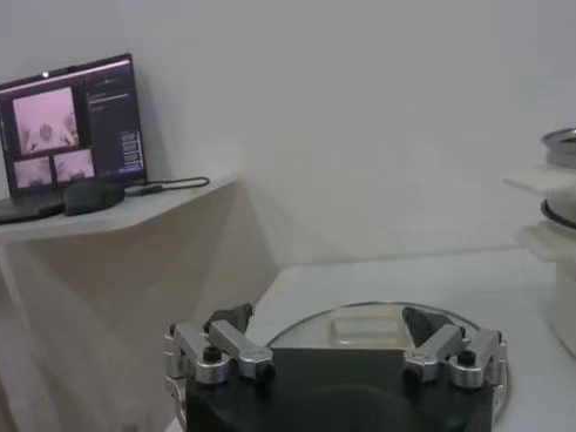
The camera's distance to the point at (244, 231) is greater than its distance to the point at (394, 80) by 147 millimeters.
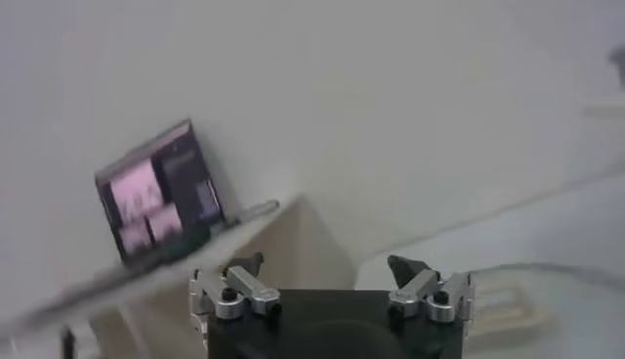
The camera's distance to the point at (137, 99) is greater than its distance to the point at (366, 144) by 121 millimeters.
